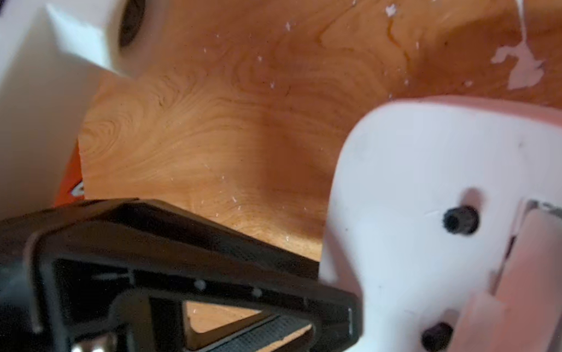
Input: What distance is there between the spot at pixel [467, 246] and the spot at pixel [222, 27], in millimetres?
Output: Around 210 millimetres
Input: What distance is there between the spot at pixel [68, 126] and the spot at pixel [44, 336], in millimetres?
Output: Around 60 millimetres
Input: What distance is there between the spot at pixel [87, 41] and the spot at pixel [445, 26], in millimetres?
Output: Around 108 millimetres
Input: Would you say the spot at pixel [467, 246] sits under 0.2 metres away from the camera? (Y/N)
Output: Y
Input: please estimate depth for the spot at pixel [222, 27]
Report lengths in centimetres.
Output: Around 24.9 centimetres
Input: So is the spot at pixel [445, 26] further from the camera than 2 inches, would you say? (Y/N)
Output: Y
